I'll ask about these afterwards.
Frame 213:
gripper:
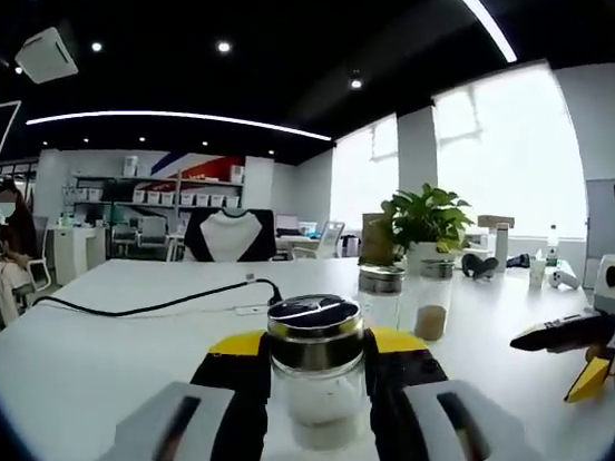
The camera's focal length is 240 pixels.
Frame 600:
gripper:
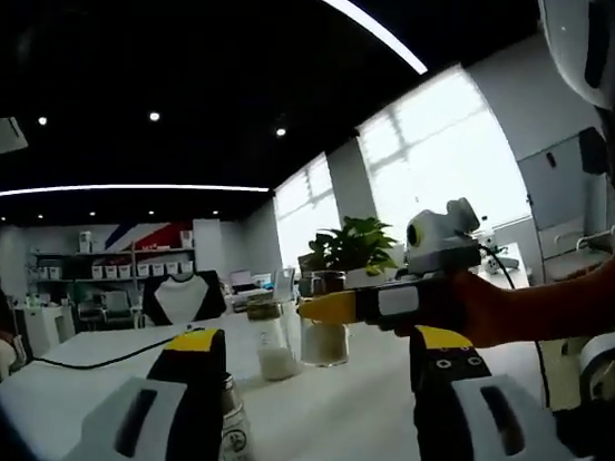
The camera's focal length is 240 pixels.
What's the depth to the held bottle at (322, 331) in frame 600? 0.19 meters
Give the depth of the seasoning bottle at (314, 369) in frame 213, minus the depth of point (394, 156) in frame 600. -2.49 meters
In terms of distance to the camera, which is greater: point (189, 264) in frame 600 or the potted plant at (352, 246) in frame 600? point (189, 264) in frame 600
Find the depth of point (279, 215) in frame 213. 3.47 meters
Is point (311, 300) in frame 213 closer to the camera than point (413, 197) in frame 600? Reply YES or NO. YES
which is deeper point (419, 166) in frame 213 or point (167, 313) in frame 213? point (419, 166) in frame 213
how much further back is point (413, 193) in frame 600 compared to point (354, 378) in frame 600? 2.14 meters
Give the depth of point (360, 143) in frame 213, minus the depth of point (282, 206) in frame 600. -0.78 meters
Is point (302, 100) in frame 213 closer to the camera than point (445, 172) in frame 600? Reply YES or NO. NO
